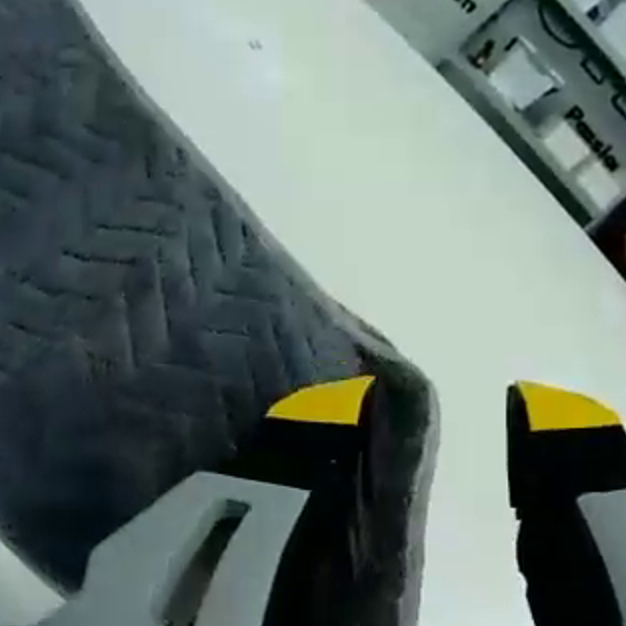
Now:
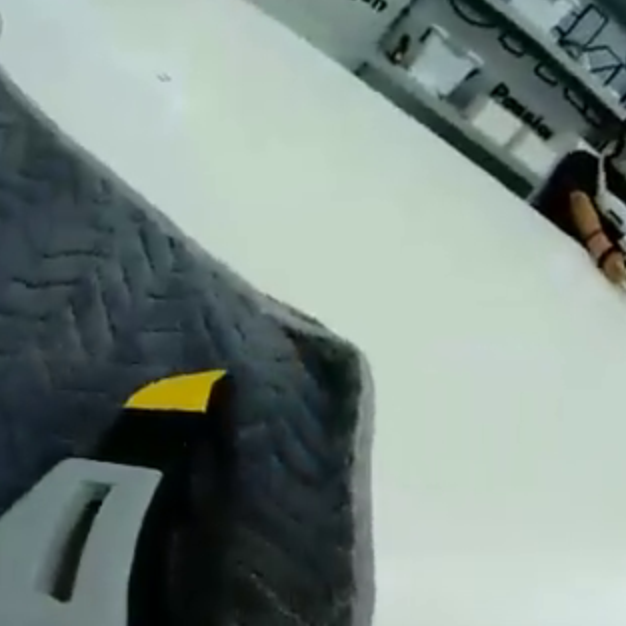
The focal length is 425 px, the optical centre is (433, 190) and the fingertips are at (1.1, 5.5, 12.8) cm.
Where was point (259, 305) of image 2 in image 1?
[331, 315]
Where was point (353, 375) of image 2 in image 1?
[422, 408]
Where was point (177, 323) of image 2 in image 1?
[243, 325]
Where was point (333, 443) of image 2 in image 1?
[392, 479]
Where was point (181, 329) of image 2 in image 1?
[247, 333]
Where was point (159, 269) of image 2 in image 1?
[229, 260]
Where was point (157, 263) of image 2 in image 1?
[228, 253]
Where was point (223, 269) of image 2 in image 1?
[298, 271]
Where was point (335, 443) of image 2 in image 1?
[394, 480]
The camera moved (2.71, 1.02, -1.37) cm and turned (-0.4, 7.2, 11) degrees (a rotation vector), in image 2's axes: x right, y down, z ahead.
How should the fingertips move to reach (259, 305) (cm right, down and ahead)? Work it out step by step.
Same point in image 1: (331, 315)
Lens distortion: too large to triangulate
Depth ≈ 18.1 cm
Right of the camera ≈ -8.2 cm
Down from the camera ≈ 5.3 cm
From the fingertips = (right, down, depth) − fingertips = (-8.2, 5.3, 18.1) − (1.1, 5.5, 12.8) = (-9.3, -0.2, 5.3) cm
Would closing now pinch that exact spot? no
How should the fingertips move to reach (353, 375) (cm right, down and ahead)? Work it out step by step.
Same point in image 1: (422, 408)
Lens distortion: too large to triangulate
Depth ≈ 17.1 cm
Right of the camera ≈ -3.5 cm
Down from the camera ≈ 8.1 cm
From the fingertips = (right, down, depth) − fingertips = (-3.5, 8.1, 17.1) − (1.1, 5.5, 12.8) = (-4.6, 2.6, 4.3) cm
Would closing now pinch that exact spot? no
